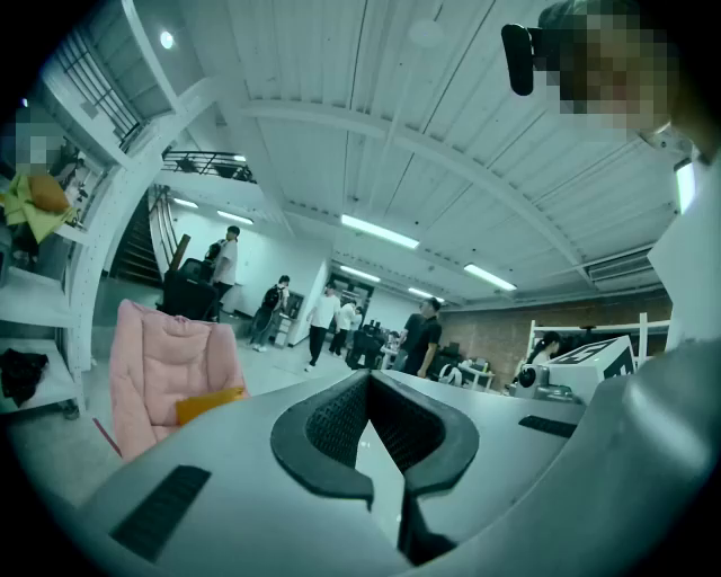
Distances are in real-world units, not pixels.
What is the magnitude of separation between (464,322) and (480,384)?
7.373ft

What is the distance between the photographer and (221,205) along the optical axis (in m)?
3.83

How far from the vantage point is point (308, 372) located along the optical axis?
2747 millimetres

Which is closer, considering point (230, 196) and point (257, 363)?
point (257, 363)

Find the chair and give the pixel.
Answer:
[158,362]

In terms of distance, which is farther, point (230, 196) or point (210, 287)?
point (230, 196)

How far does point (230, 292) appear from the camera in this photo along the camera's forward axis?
354.6 cm

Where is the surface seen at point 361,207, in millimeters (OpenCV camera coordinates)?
(-65, -1393, 2764)

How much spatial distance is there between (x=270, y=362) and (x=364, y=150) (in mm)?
3442

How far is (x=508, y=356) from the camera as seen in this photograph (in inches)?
131.93

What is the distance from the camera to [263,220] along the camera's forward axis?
4274mm

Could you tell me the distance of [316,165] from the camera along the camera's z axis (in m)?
2.03

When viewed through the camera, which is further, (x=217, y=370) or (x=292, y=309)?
(x=292, y=309)

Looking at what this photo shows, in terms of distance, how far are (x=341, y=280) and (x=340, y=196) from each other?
8.957 feet

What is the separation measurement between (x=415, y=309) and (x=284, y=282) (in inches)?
148.16

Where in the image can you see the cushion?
(208, 402)

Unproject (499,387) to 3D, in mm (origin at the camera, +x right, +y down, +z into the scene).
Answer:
(3310, 2428, 3166)

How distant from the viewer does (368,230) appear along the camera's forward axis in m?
2.52

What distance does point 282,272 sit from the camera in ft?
13.41
